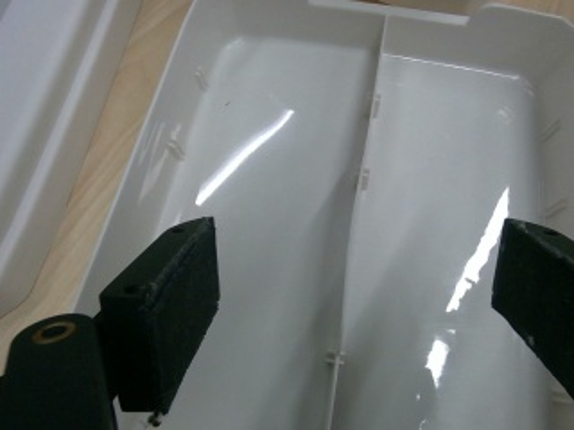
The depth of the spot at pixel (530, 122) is 18 cm.
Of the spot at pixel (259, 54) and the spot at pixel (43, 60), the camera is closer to the spot at pixel (43, 60).
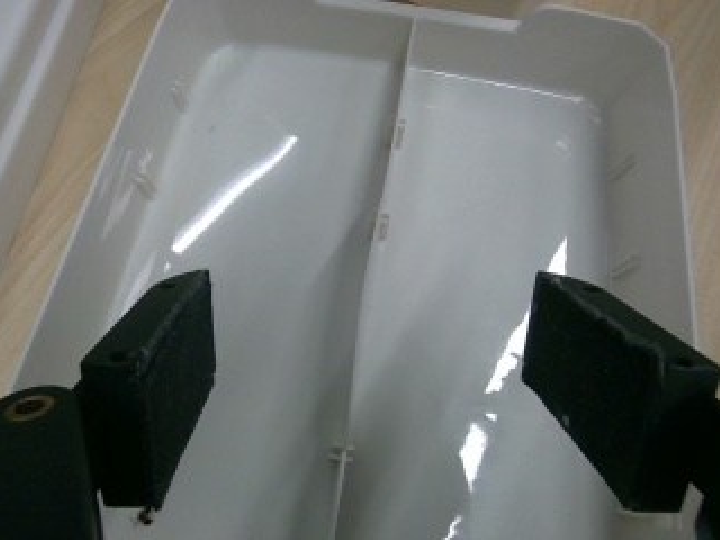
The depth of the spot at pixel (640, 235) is 17 cm.
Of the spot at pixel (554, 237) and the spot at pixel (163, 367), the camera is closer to the spot at pixel (163, 367).
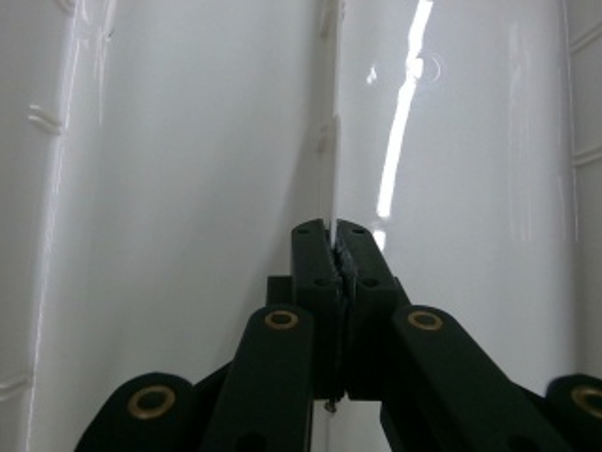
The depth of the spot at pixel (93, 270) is 17 cm.
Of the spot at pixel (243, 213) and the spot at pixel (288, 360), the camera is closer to the spot at pixel (288, 360).
